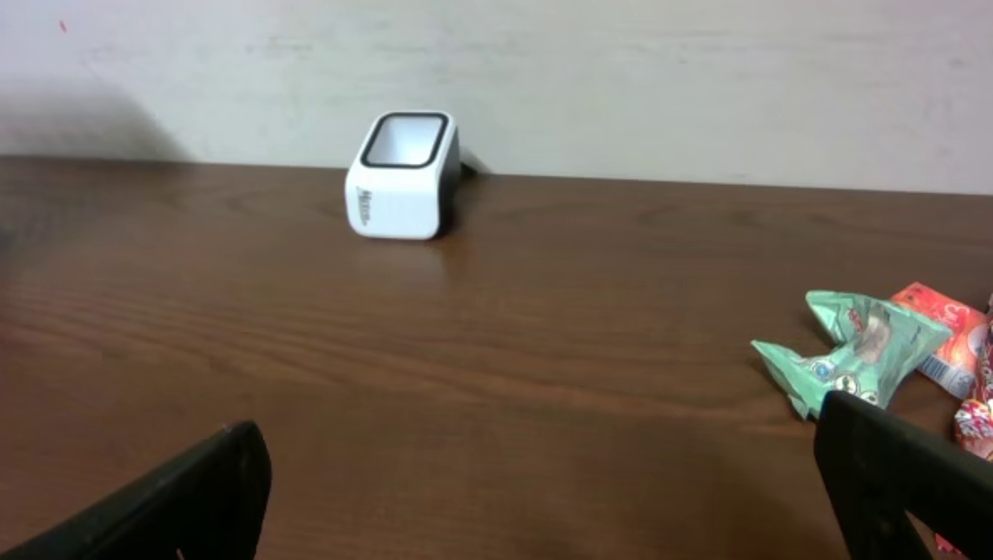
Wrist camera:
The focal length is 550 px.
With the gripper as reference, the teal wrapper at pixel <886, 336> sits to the right.
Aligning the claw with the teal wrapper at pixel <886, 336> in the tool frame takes 0.204 meters to the right and 0.098 meters down.
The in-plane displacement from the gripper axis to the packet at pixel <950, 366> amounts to 0.249 meters to the right and 0.120 meters down.
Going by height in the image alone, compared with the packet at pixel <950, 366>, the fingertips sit lower.
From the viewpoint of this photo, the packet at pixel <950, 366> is 0.317 meters away.
